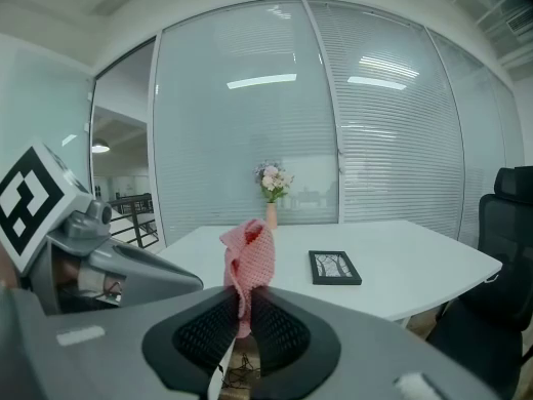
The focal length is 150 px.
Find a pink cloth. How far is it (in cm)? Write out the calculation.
Position in the image: (249, 248)
Opposite edges: (224, 281), (273, 276)
Size in the image = sqrt((273 - 224)^2 + (281 - 276)^2) = 49 px
Real size: about 3.5 cm
Distance = focal length * real size / size in the image = 150 * 3.5 / 49 = 10.7 cm
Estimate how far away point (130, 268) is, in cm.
9.7
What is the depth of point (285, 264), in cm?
41.8
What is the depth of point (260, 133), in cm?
74.8
